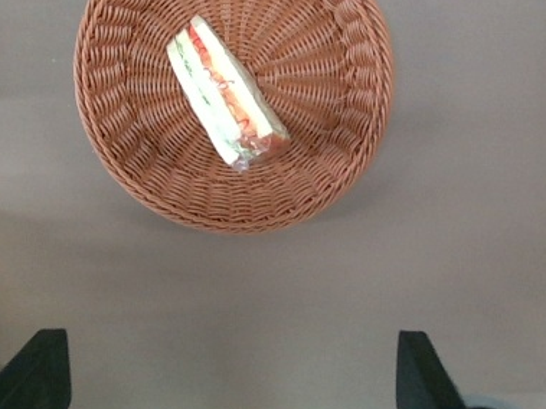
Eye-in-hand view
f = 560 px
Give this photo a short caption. Wrapped sandwich in a wicker basket
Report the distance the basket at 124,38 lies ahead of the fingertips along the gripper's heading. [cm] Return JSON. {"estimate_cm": 39.9}
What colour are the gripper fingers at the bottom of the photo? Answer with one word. Black
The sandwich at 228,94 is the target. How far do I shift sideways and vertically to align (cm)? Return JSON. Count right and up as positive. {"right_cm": -2.9, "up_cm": 5.5}
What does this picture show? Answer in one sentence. A wrapped sandwich lies in a round woven basket on a plain grey surface, with two dark gripper fingers at the bottom edge of the view.
